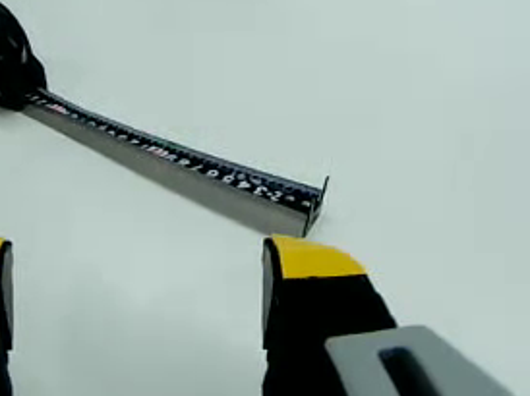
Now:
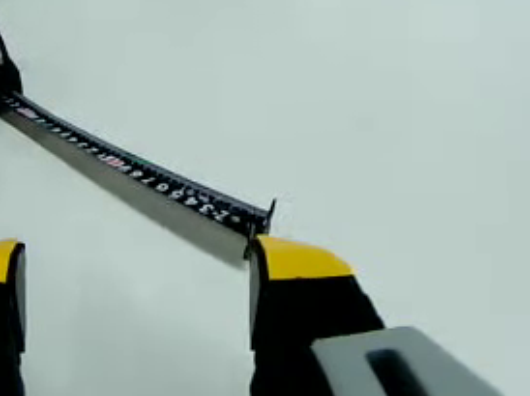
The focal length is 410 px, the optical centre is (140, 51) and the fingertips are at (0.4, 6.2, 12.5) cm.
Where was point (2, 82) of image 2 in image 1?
[26, 80]
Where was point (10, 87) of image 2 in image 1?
[35, 85]
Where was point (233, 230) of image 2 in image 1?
[290, 209]
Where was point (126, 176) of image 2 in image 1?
[173, 165]
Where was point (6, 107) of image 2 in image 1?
[31, 104]
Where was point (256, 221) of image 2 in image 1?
[311, 198]
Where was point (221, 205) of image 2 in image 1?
[274, 186]
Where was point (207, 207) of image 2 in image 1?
[261, 189]
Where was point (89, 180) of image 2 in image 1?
[131, 171]
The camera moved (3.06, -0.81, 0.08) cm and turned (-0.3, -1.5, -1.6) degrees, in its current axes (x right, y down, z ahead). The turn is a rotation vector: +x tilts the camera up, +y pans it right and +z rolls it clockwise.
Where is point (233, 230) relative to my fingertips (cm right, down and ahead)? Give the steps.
In image 1: (290, 209)
Lens distortion: too large to triangulate
Depth by eye ≈ 17.6 cm
Right of the camera ≈ 4.4 cm
Down from the camera ≈ 8.4 cm
From the fingertips = (right, down, depth) − fingertips = (4.4, 8.4, 17.6) − (0.4, 6.2, 12.5) = (4.0, 2.2, 5.1) cm
Between the fingers? no
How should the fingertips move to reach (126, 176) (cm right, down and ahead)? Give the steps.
In image 1: (173, 165)
Lens distortion: small
With the camera's turn undone = (173, 165) rotated by (0.3, 1.5, 1.6) degrees = (181, 164)
Disparity in x = 181 − 126 = 55 px
Pixels from centre = 181 − 140 = 41 px
Depth = (focal length × move right − pixels from centre × move ahead) ÷ disparity = (410 × 3.06 − 41 × 0.08) ÷ 55 = (1254.6 − 3.28) ÷ 55 = 1251.32 ÷ 55 = 22.8 cm
Right of the camera ≈ -0.8 cm
Down from the camera ≈ 7.2 cm
From the fingertips = (right, down, depth) − fingertips = (-0.8, 7.2, 22.8) − (0.4, 6.2, 12.5) = (-1.2, 1.0, 10.3) cm
Between the fingers? no
